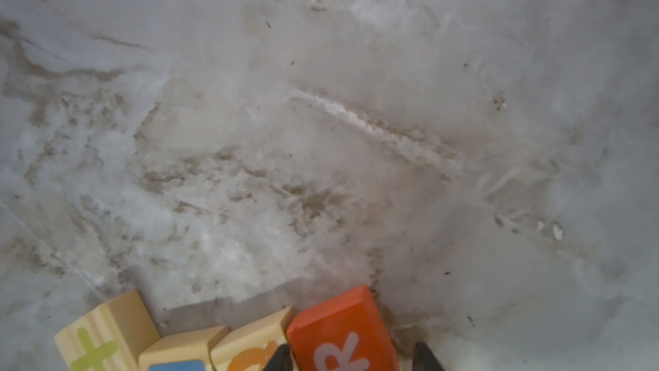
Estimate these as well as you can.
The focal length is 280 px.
From the camera's view, which way should the gripper move to get away from the block located at (103, 342): left or right?
right
If this photo were printed on thin paper and held up to a light, would the cube located at (244, 351) look to the left or right of the block located at (103, 342) when seen from the front?
right
